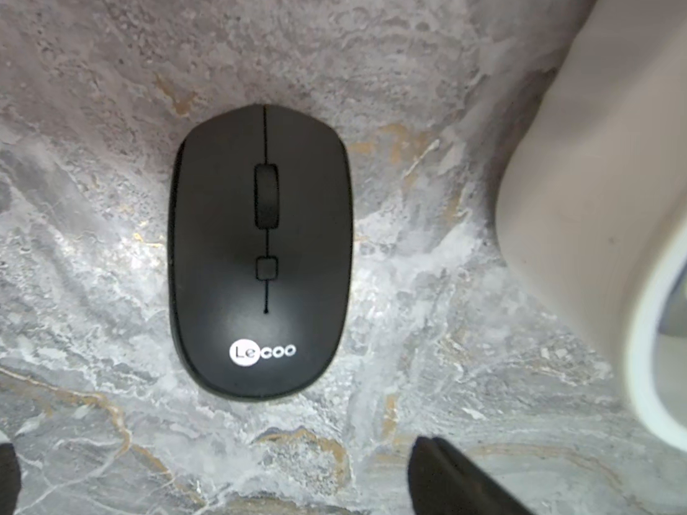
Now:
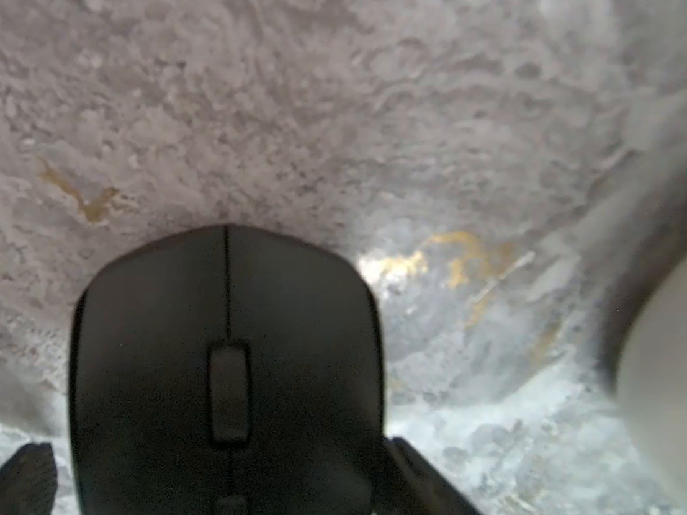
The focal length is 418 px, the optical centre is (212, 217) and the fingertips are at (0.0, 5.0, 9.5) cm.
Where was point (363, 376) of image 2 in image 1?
[341, 199]
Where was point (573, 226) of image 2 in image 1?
[459, 122]
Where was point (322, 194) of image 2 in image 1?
[314, 98]
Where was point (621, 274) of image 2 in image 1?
[491, 156]
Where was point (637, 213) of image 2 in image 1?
[493, 114]
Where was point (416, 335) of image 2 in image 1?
[373, 199]
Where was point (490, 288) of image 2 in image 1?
[415, 165]
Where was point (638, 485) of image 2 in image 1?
[530, 327]
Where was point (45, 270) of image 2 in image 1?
[147, 147]
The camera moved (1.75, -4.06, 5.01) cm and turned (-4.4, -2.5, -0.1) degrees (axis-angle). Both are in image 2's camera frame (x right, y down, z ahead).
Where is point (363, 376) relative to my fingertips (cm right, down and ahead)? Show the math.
Same point in image 1: (341, 199)
Lens distortion: small
Corrected for the turn = (341, 199) rotated by (4.4, 2.5, 0.1) degrees = (362, 166)
Parallax in y = 166 - 376 = -210 px
Pixels from centre = 166 - 217 = -51 px
Depth = (focal length * move down - pixels from centre * move ahead) / parallax = (418 * (-4.06) - (-51) * 5.01) / (-210) = (-1697.08 - (-255.51)) / (-210) = -1441.57 / (-210) = 6.9 cm
Right of the camera ≈ 2.5 cm
Down from the camera ≈ 2.4 cm
From the fingertips = (right, down, depth) - fingertips = (2.5, 2.4, 6.9) - (0.0, 5.0, 9.5) = (2.5, -2.6, -2.6) cm
Is that point where the fingertips would close? no
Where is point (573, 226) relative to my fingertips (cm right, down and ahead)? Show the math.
Same point in image 1: (459, 122)
Lens distortion: small
Corrected for the turn = (459, 122) rotated by (4.4, 2.5, 0.1) degrees = (490, 85)
Parallax in y = 85 - 226 = -141 px
Pixels from centre = 85 - 217 = -132 px
Depth = (focal length * move down - pixels from centre * move ahead) / parallax = (418 * (-4.06) - (-132) * 5.01) / (-141) = (-1697.08 - (-661.32)) / (-141) = -1035.76 / (-141) = 7.3 cm
Right of the camera = (x - centre x) * depth / focal length = (573 - 212) * 7.3 / 418 = 6.3 cm
Down from the camera = (y - centre y) * depth / focal length = (226 - 217) * 7.3 / 418 = 0.2 cm
From the fingertips = (right, down, depth) - fingertips = (6.3, 0.2, 7.3) - (0.0, 5.0, 9.5) = (6.3, -4.8, -2.2) cm
Is that point where the fingertips would close? no
